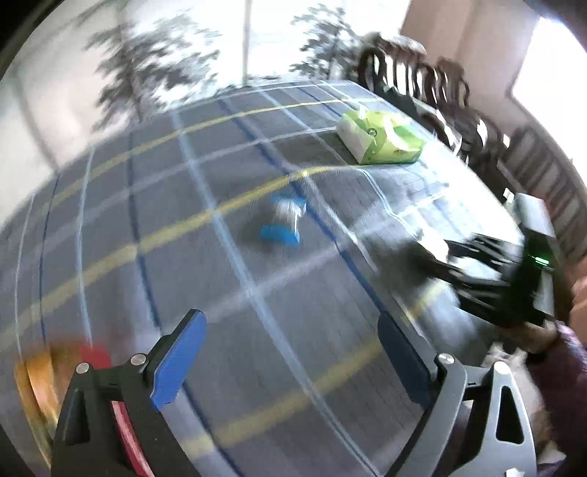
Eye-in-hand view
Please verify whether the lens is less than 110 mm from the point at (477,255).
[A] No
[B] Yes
A
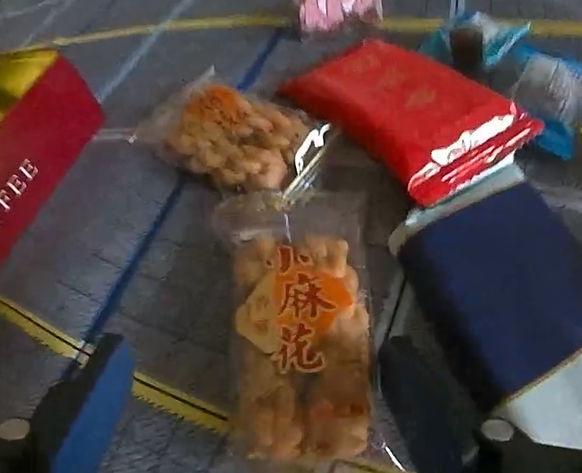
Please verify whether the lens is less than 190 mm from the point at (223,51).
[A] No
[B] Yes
A
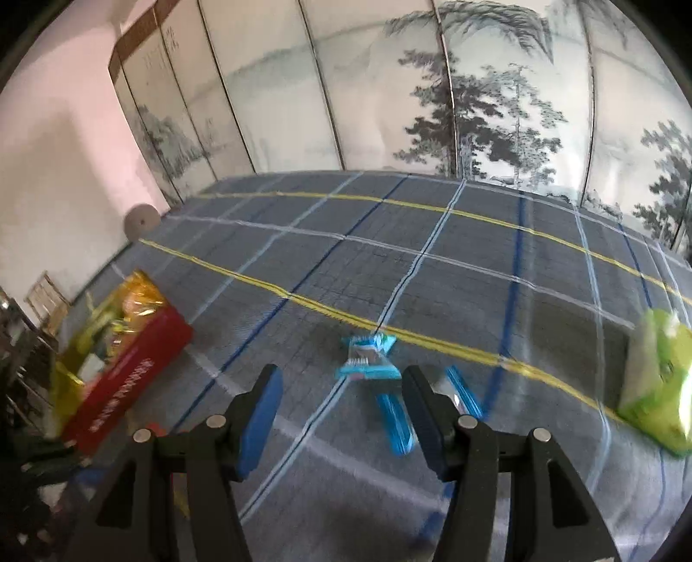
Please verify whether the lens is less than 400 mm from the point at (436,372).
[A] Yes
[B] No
A
